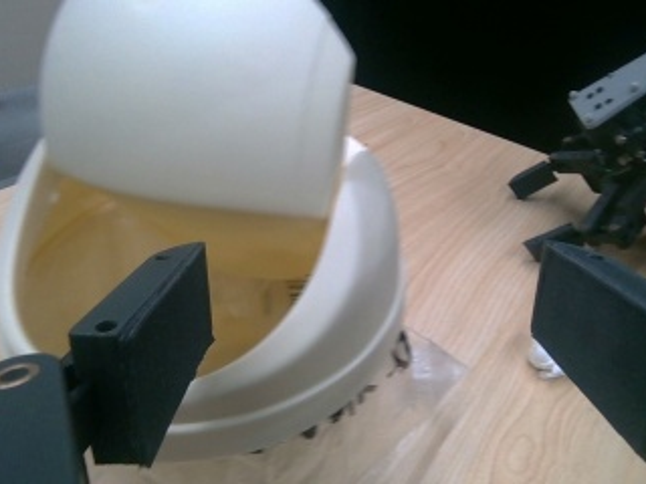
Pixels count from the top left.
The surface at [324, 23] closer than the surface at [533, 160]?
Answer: yes
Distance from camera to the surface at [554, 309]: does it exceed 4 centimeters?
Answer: yes
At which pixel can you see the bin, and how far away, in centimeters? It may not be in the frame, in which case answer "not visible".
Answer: [301, 331], 10.8 centimeters
